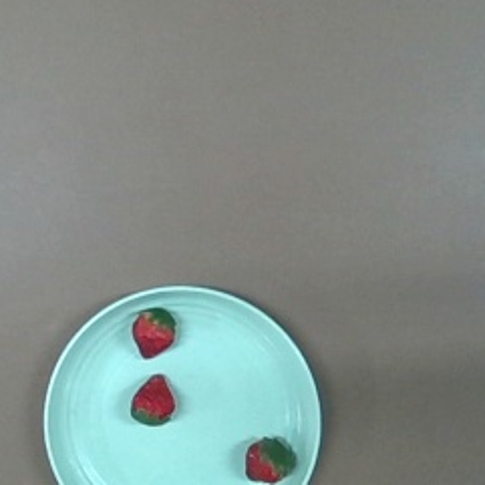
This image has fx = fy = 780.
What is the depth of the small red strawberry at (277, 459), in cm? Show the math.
Actual size: about 3.6 cm
Edges: (246, 459), (296, 459)
Apparent size = 296 - 246 = 50 px
Depth = focal length * actual size / apparent size = 780 * 3.6 / 50 = 56.2 cm
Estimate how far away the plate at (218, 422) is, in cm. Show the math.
Actual size: about 19.9 cm
Edges: (45, 422), (320, 422)
Apparent size = 320 - 45 = 275 px
Depth = focal length * actual size / apparent size = 780 * 19.9 / 275 = 56.4 cm
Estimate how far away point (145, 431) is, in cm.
58.1
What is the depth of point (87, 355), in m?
0.578
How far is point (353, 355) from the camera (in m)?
0.576
